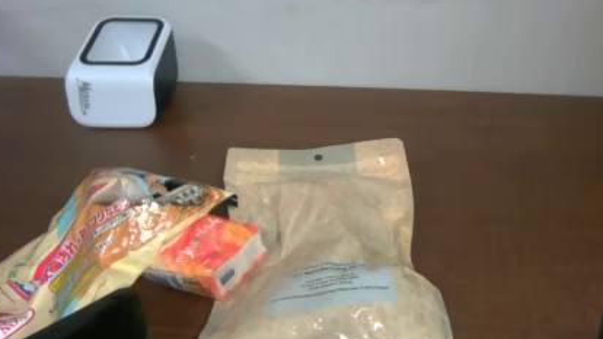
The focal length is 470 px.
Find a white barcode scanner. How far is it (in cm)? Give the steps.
Pixel: (120, 83)
Endpoints: (67, 72), (176, 72)
Apparent size = 176 - 67 = 109 px
Actual size ≈ 11.7 cm
Depth = focal length · actual size / apparent size = 470 · 11.7 / 109 = 50.4 cm
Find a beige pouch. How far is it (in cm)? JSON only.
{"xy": [334, 313], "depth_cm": 26.4}
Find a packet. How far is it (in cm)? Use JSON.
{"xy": [214, 252], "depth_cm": 29.9}
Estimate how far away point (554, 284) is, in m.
0.332
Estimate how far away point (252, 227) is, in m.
0.319
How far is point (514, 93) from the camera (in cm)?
63.1
